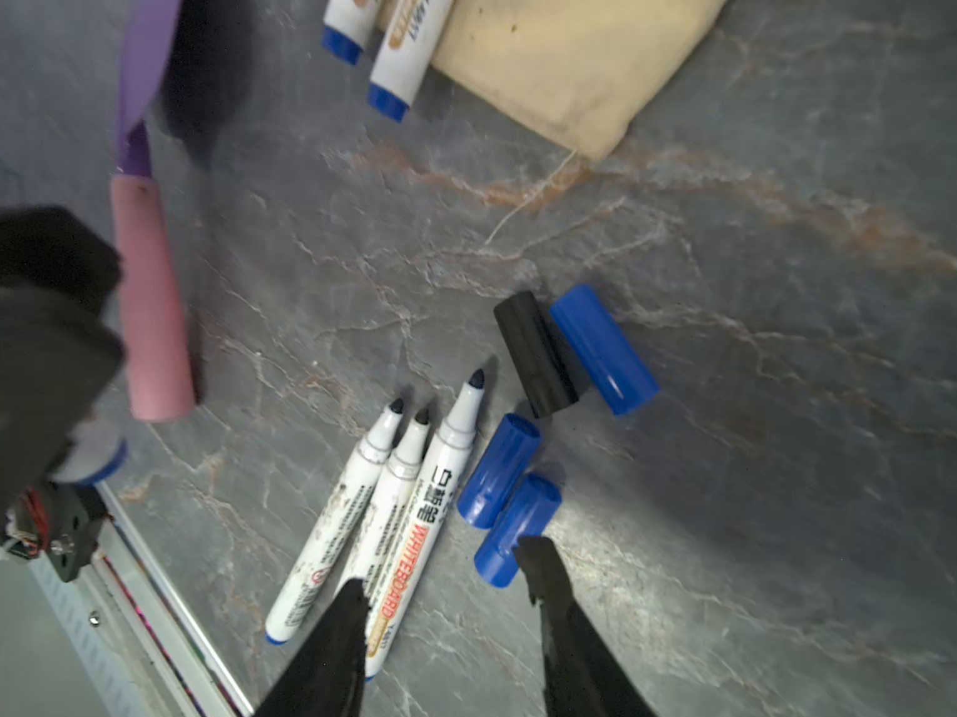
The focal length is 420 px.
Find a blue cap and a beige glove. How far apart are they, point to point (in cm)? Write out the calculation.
Blue cap: pixel (622, 379), depth ≈ 11.1 cm
Beige glove: pixel (568, 64), depth ≈ 11.1 cm
Difference across the image ≈ 7.9 cm
Depth difference = 11.1 − 11.1 = 0.0 cm
Straight-line distance = √(difference across the image² + depth difference²) = √(7.9² + 0.0²) = 7.9 cm
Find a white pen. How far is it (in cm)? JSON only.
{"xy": [359, 475], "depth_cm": 15.3}
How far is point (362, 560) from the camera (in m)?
0.155
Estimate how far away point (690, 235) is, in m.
0.112
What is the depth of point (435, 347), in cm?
14.9
